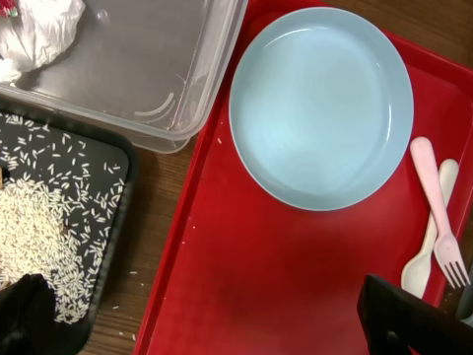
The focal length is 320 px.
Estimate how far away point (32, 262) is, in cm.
27.4
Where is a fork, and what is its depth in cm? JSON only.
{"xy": [447, 254], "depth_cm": 33.2}
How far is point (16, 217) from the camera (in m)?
0.268
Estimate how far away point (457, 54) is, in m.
0.340
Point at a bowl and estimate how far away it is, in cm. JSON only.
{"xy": [322, 100], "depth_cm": 31.2}
